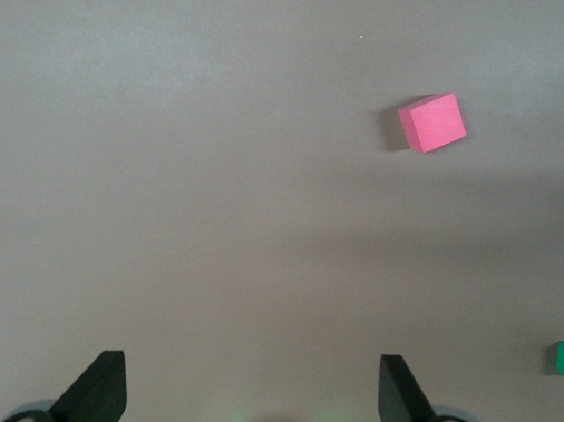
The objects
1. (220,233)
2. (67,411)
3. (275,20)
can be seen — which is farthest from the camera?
(220,233)

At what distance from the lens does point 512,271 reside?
0.669m

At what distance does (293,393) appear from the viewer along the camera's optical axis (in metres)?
0.719

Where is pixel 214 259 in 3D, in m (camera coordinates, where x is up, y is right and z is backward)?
(-0.075, -0.104, -0.663)

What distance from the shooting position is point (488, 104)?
23.99 inches

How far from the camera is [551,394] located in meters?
0.721

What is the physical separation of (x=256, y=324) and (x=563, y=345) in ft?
1.626

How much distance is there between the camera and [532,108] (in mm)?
611

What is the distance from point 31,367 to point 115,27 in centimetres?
55.9

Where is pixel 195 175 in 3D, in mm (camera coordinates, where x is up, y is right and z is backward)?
(52, -126, -632)

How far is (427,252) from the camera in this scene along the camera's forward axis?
0.661 metres

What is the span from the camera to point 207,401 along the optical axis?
72.2cm

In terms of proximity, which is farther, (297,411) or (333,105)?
(297,411)

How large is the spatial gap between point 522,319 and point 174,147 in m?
0.605

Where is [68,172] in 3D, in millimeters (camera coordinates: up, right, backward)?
(57, -313, -630)

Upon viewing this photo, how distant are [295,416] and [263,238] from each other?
322 millimetres

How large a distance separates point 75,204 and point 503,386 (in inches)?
29.48

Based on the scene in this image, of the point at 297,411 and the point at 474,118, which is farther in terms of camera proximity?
the point at 297,411

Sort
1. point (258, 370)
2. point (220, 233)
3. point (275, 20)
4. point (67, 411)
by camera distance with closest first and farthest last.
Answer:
point (67, 411) < point (275, 20) < point (220, 233) < point (258, 370)

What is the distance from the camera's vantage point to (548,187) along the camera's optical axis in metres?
0.638

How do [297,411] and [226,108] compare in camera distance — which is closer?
[226,108]

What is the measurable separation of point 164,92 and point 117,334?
0.389 m

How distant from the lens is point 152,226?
2.132 feet
